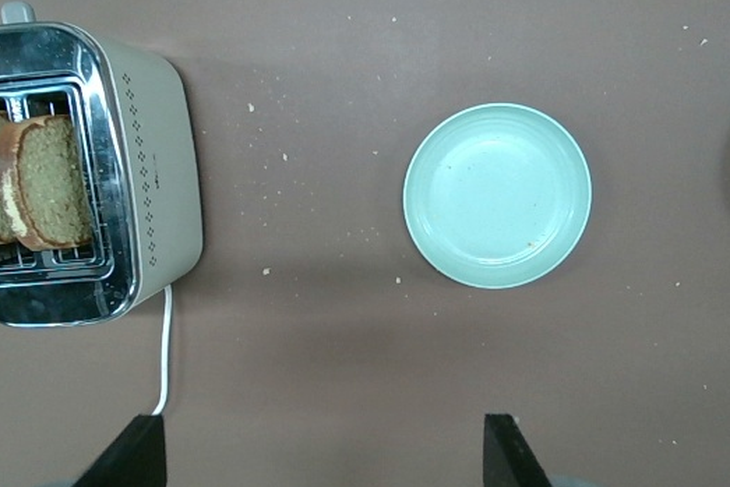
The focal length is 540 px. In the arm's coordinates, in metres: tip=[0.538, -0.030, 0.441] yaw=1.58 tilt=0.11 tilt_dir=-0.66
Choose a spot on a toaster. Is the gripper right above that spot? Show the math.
Toaster: at (25, 67)
Where the gripper would land: (379, 205)
Offset right in the picture ≈ -0.268 m
Offset up in the picture ≈ 0.138 m
Picture right, in the arm's axes = (cos(yaw), sin(yaw)) = (cos(1.58), sin(1.58)) = (-0.009, 1.000)
Picture up, in the arm's axes = (-sin(yaw), cos(yaw)) = (-1.000, -0.009)
Move = offset right · picture right + offset up · picture up = -0.268 · (-0.009, 1.000) + 0.138 · (-1.000, -0.009) = (-0.136, -0.269) m
New position = tip + move = (0.538, -0.030) + (-0.136, -0.269) = (0.402, -0.299) m
Length of the move = √((-0.136)² + (-0.269)²) = 0.301 m
Lined up (within 0.02 m)? 0.301 ≥ 0.02, so no
